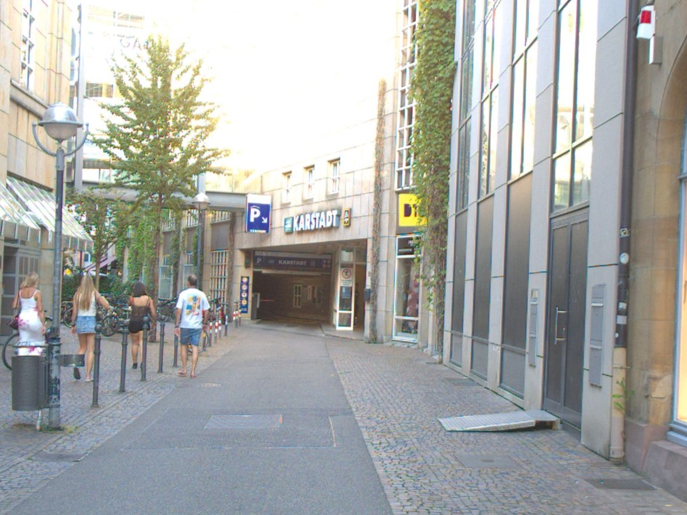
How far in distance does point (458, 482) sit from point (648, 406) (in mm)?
2067

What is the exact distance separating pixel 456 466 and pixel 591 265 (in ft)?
9.51

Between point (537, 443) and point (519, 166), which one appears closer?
point (537, 443)

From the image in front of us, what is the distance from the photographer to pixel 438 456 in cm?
968

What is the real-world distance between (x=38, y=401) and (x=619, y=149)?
265 inches

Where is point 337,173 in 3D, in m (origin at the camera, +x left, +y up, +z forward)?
(0.22, 2.90, 36.92)

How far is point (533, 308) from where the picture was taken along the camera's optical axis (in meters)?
13.5

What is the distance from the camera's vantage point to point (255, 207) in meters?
42.0

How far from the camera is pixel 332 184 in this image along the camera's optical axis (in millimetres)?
37029

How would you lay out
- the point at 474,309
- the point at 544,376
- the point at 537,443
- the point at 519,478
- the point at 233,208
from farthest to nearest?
the point at 233,208 → the point at 474,309 → the point at 544,376 → the point at 537,443 → the point at 519,478

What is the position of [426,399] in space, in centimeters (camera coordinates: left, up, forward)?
(-119, -194, 1462)

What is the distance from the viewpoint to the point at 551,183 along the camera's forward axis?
509 inches

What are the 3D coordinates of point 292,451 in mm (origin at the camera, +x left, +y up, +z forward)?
(496, -1796, 9815)

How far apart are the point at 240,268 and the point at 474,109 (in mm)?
27888

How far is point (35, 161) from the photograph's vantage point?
81.4 ft

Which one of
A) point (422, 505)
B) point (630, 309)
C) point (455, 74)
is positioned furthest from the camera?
point (455, 74)

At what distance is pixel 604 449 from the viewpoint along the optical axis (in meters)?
10.0

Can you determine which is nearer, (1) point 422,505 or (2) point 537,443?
(1) point 422,505

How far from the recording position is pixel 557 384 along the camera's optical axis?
12459 mm

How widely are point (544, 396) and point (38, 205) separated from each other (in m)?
14.5

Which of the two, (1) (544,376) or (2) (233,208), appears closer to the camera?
(1) (544,376)

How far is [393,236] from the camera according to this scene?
3220 centimetres

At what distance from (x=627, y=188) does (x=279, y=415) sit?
519cm
